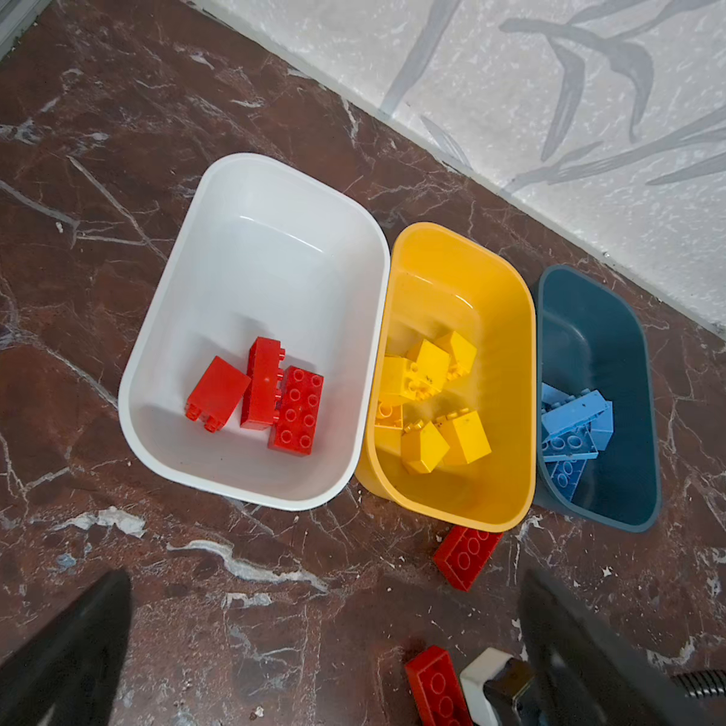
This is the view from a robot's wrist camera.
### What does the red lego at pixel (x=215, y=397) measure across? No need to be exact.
About 3 cm

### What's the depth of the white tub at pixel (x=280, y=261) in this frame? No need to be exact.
About 38 cm

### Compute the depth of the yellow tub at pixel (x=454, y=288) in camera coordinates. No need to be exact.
About 45 cm

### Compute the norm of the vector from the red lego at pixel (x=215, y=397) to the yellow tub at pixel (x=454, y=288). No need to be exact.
About 29 cm

